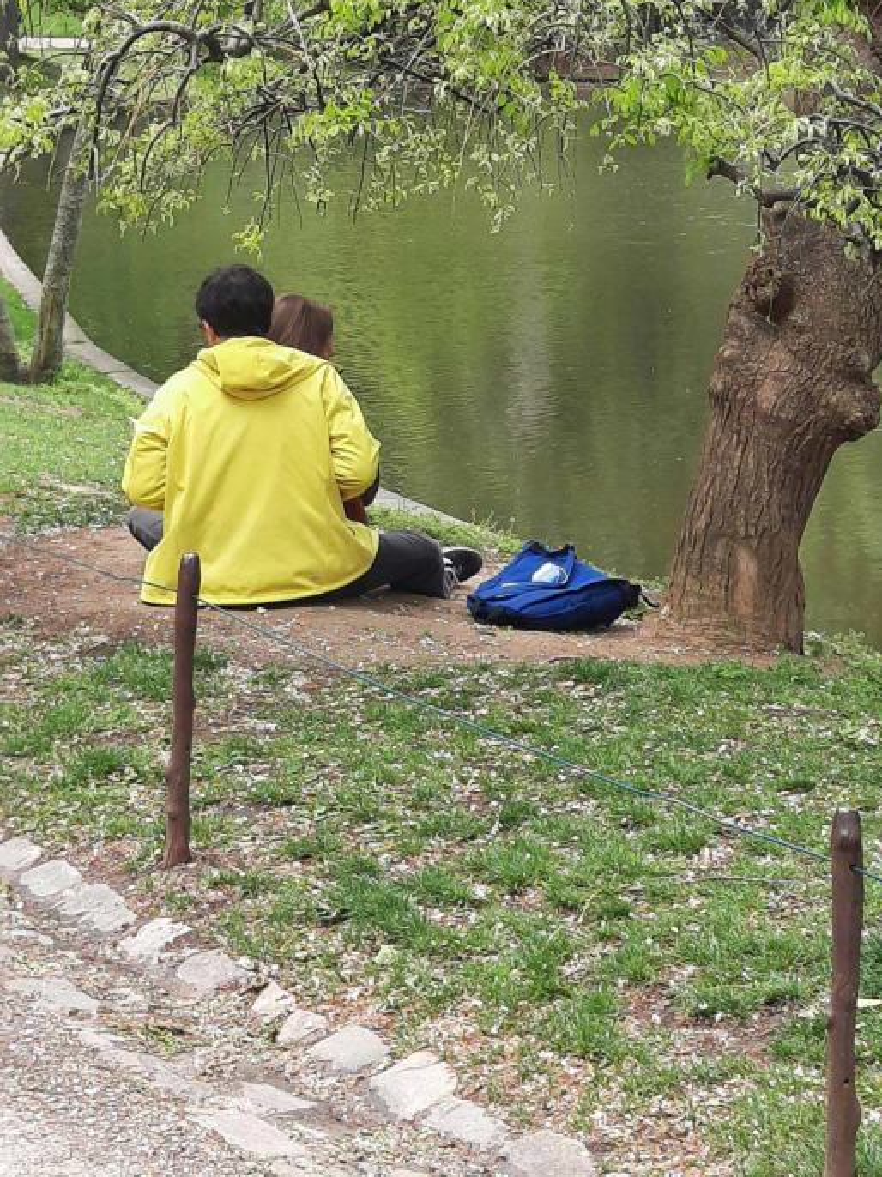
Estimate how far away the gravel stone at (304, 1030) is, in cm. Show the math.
Edge pixels: (274, 1041), (325, 1018)
Physical span ≈ 15.1 cm
Apparent span = √((325 - 274)² + (1041 - 1018)²) = 56 px
Focal length ≈ 1850 px
Distance from the camera = focal length × physical span / apparent span = 1850 × 15.1 / 56 = 498.8 cm
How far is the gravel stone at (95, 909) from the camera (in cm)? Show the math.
Edge pixels: (64, 892), (133, 925)
Physical span ≈ 24.1 cm
Apparent span = √((133 - 64)² + (925 - 892)²) = 76 px
Distance from the camera = focal length × physical span / apparent span = 1850 × 24.1 / 76 = 586.6 cm
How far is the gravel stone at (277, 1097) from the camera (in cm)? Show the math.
Edge pixels: (238, 1092), (315, 1107)
Physical span ≈ 19.9 cm
Apparent span = √((315 - 238)² + (1107 - 1092)²) = 78 px
Distance from the camera = focal length × physical span / apparent span = 1850 × 19.9 / 78 = 472.0 cm
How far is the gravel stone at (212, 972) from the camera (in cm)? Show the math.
Edge pixels: (174, 976), (246, 968)
Physical span ≈ 20.9 cm
Apparent span = √((246 - 174)² + (976 - 968)²) = 72 px
Distance from the camera = focal length × physical span / apparent span = 1850 × 20.9 / 72 = 537.0 cm
